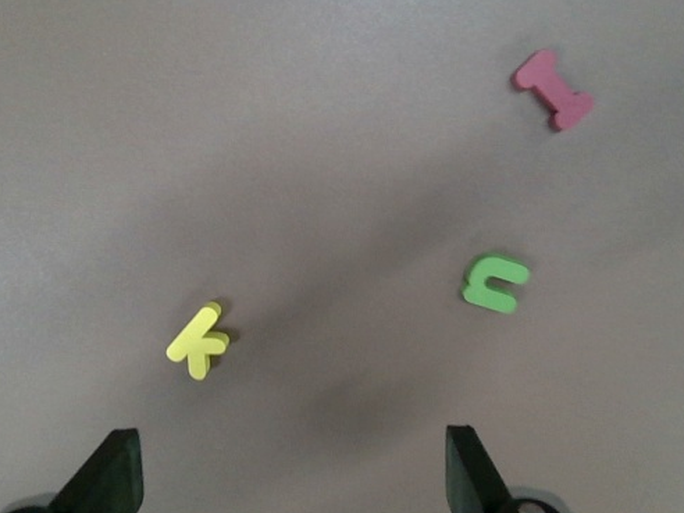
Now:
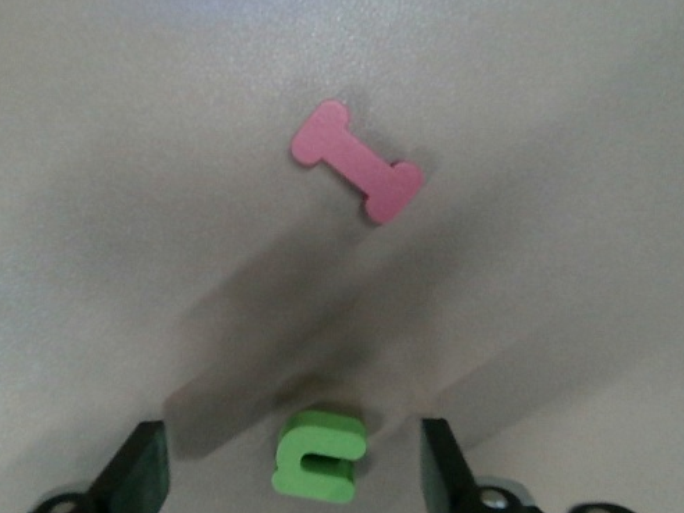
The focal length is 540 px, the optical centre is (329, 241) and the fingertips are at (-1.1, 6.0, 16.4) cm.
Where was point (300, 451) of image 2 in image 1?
[485, 274]
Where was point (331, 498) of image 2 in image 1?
[500, 309]
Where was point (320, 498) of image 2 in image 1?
[493, 308]
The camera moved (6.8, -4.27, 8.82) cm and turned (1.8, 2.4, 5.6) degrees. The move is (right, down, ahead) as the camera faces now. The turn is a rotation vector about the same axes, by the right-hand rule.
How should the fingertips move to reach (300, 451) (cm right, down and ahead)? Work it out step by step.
Same point in image 1: (485, 274)
Lens distortion: small
Without the rotation = (485, 274) rotated by (-1.8, -2.4, -5.6) degrees = (464, 276)
Shift in y = 276 − 451 = -175 px
Pixels from centre = 276 − 241 = 35 px
Depth = (focal length × move down − pixels from centre × move ahead) / shift = (540 × (-4.27) − 35 × 8.82) / (-175) = (-2305.8 − 308.7) / (-175) = -2614.5 / (-175) = 14.9 cm
Right of the camera = (x − centre x) × depth / focal length = (300 − 329) × 14.9 / 540 = -0.8 cm
Down from the camera = (y − centre y) × depth / focal length = (451 − 241) × 14.9 / 540 = 5.8 cm
Offset = (right, down, depth) − fingertips = (-0.8, 5.8, 14.9) − (-1.1, 6.0, 16.4) = (0.3, -0.2, -1.5) cm
If I closed now, would that point be between the fingertips? yes
